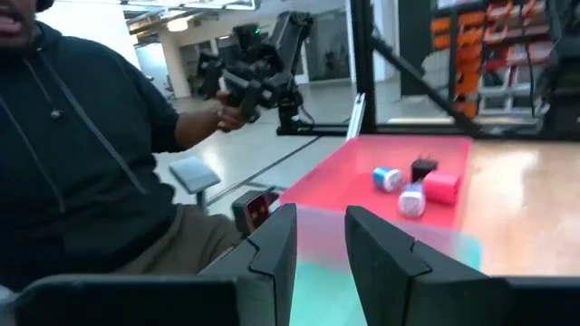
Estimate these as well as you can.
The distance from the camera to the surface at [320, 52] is five hundred two centimetres.
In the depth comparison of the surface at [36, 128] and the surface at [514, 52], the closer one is the surface at [36, 128].
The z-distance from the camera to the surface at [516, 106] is two hundred one centimetres.
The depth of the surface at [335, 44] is four hundred ninety-three centimetres.
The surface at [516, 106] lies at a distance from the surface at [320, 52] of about three hundred fifty-three centimetres.
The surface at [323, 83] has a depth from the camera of five hundred fourteen centimetres.
